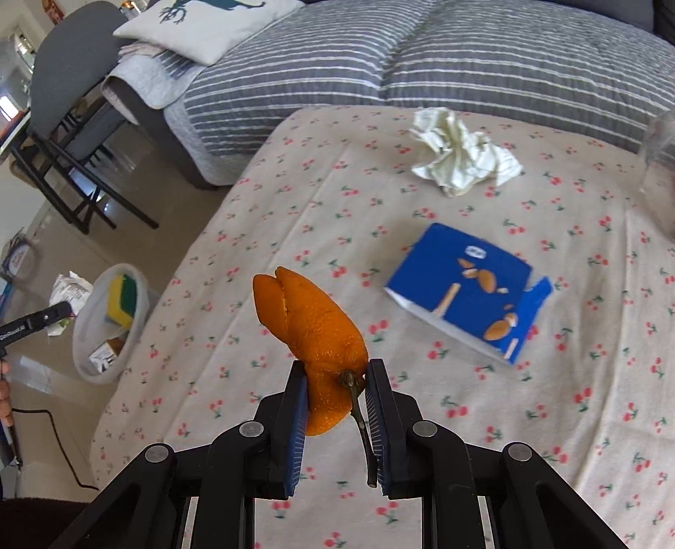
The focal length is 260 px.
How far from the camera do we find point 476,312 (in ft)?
0.593

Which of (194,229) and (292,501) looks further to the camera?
(194,229)

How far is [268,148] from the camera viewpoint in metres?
0.374

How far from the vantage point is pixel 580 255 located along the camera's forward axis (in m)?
0.186

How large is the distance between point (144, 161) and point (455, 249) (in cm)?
173.7

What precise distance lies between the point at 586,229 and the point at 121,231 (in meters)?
1.416

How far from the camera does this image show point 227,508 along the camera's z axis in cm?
4.4

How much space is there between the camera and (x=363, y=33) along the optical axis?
0.385 meters

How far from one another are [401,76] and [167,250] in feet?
2.786

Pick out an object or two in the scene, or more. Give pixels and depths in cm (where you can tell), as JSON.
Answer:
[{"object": "sofa", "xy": [422, 63], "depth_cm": 31.2}, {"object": "orange peel", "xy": [310, 325], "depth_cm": 10.7}, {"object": "crumpled white paper", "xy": [462, 152], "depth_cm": 21.5}, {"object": "white pillow", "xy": [202, 21]}, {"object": "flattened blue carton", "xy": [468, 291], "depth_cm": 18.9}]

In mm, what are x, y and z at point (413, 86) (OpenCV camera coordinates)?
(94, -247, 321)

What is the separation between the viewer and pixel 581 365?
6.04 inches

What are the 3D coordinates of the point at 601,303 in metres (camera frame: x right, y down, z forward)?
(0.193, 0.014, 0.163)

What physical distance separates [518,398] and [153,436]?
30.8 cm

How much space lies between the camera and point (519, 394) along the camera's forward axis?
6.47 inches

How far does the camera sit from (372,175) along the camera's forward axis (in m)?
0.289

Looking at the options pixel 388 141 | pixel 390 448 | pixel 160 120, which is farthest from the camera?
pixel 160 120

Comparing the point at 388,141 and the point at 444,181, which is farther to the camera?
the point at 388,141
